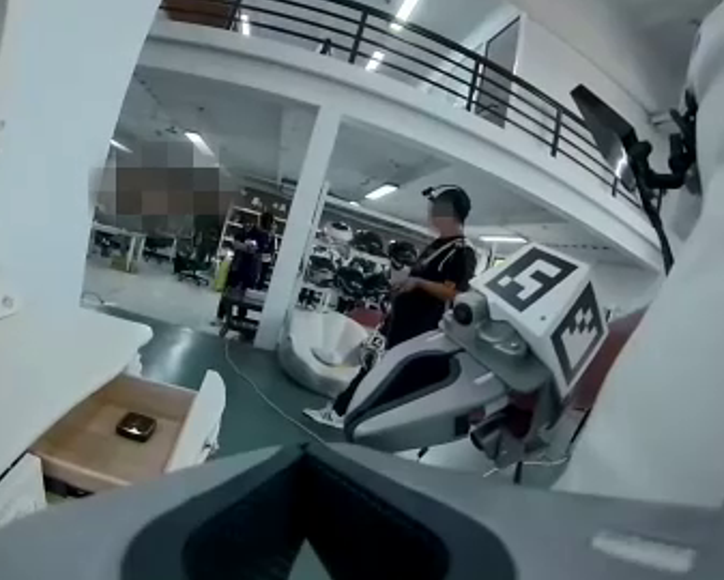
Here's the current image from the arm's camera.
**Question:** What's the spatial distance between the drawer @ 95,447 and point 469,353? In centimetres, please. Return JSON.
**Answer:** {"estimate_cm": 65}

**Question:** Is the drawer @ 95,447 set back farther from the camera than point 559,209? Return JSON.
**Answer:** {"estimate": false}

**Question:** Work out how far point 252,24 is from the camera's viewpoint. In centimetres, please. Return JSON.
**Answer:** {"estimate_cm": 256}

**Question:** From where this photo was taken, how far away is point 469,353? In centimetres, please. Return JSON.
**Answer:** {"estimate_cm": 23}

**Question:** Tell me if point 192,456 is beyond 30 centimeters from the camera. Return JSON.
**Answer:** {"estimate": true}

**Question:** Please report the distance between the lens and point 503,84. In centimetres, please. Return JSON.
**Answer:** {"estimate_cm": 350}

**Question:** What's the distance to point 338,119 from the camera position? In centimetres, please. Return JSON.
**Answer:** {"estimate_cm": 286}

